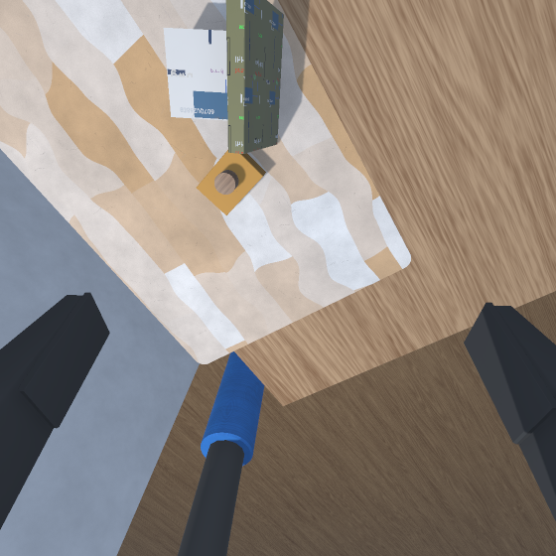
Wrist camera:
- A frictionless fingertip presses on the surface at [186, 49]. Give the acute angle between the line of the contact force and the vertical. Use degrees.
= 0
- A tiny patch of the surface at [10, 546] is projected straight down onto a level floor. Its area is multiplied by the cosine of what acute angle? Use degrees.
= 90
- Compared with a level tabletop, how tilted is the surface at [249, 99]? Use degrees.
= 77
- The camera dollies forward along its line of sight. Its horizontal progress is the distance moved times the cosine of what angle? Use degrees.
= 62
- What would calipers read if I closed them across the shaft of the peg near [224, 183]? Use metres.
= 0.02
